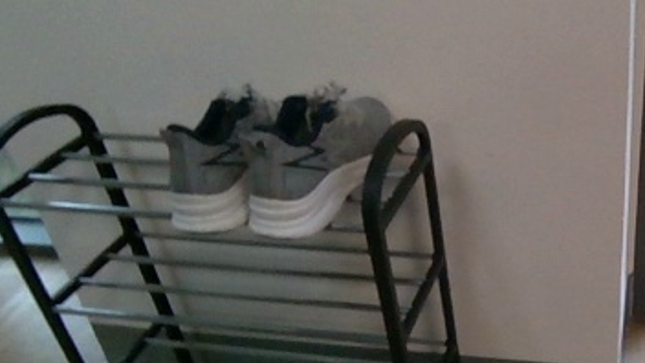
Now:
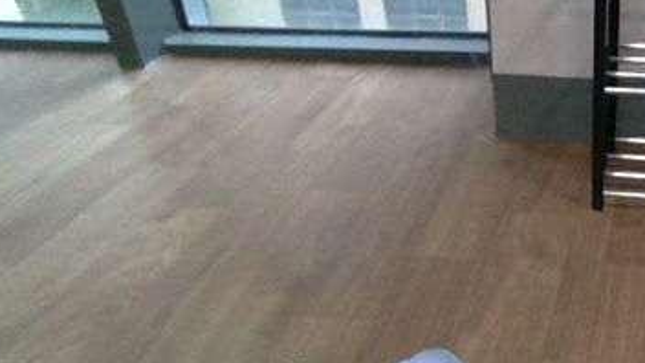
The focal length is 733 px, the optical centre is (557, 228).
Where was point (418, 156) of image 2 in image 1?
hidden
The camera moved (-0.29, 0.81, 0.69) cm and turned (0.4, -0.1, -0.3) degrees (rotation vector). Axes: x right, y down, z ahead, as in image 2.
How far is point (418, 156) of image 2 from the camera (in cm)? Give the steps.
Same point in image 1: hidden, so can't triangulate
Depth by eye ≈ 120.5 cm
